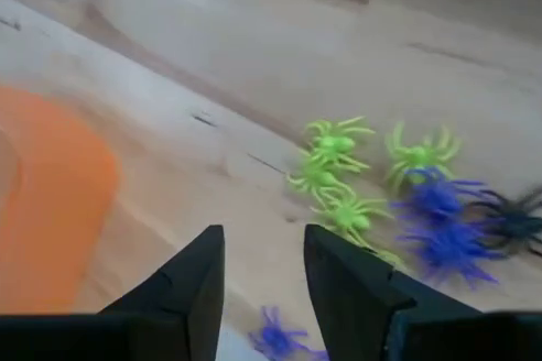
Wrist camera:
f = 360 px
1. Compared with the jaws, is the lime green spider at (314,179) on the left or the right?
Right.
